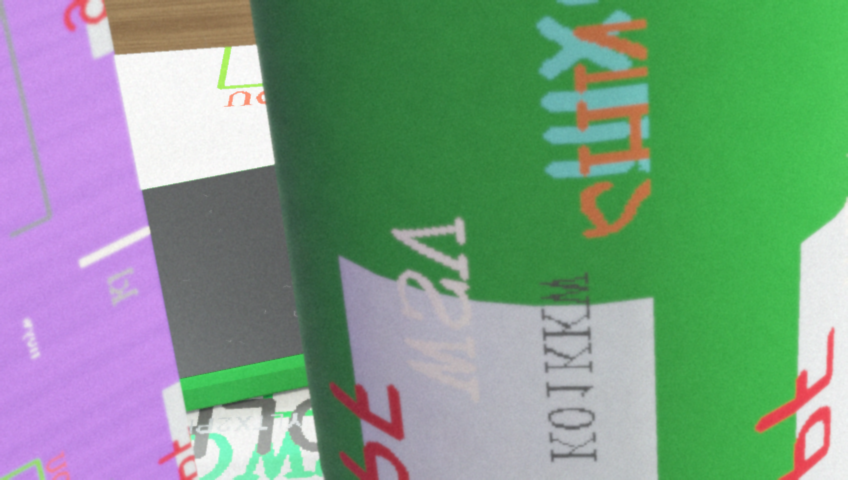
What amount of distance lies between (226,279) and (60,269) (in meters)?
0.191

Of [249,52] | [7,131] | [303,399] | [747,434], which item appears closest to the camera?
[7,131]

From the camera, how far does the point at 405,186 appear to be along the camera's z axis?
0.822ft

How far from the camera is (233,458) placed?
38.2 centimetres

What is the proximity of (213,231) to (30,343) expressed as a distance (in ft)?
0.675

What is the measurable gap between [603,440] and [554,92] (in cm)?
5.5

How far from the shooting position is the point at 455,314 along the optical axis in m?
0.259

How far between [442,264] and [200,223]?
190 millimetres

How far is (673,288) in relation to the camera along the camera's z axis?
0.832 feet

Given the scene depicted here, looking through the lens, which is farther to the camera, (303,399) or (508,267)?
(303,399)

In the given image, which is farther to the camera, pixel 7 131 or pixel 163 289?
pixel 163 289

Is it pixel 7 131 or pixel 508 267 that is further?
pixel 508 267

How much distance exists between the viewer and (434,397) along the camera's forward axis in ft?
0.884

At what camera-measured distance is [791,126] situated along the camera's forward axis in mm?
249

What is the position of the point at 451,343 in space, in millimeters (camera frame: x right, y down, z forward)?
(4, 14, 262)

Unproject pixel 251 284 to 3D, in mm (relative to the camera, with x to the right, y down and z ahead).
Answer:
(-37, 9, 416)

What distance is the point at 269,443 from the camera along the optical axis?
1.263ft

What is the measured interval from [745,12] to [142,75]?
301 millimetres

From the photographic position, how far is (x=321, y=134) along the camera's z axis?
25.7 cm

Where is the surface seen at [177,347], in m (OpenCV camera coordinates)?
(-0.050, 0.022, 0.400)

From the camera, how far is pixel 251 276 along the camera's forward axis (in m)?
0.419

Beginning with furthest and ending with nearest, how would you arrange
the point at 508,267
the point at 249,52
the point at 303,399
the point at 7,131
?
the point at 249,52
the point at 303,399
the point at 508,267
the point at 7,131
